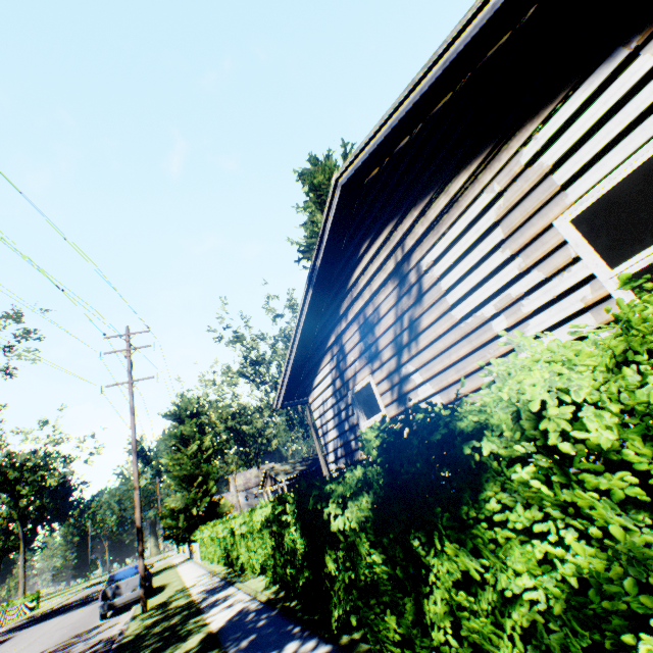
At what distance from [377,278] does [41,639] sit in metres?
22.2

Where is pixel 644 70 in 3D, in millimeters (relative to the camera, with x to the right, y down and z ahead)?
(2688, -2162, 2762)

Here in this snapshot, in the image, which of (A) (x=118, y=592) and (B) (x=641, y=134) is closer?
(B) (x=641, y=134)

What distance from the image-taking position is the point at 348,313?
7.05 metres

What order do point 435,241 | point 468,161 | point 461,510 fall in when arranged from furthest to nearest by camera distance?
point 435,241
point 468,161
point 461,510

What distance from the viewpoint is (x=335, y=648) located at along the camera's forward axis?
14.0 feet

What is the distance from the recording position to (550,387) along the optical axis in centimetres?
203

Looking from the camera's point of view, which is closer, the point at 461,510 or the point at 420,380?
the point at 461,510

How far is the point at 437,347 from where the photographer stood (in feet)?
16.3

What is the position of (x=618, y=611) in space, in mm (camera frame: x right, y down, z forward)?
(1572, 1534, 1756)

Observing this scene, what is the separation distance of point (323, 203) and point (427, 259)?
14.9 m

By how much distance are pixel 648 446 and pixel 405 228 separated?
432 centimetres

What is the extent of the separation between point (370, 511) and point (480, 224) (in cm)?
373

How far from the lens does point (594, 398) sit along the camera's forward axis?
5.82 feet

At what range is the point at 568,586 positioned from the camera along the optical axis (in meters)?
2.08

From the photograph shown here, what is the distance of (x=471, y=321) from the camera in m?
4.40

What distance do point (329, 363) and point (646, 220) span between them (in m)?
6.66

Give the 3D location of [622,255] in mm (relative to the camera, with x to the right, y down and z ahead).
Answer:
(6415, -1535, 7066)

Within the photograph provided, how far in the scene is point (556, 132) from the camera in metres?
3.36

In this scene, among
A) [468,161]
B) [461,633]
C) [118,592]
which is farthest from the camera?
[118,592]

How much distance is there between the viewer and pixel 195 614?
341 inches

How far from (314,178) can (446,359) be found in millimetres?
18287
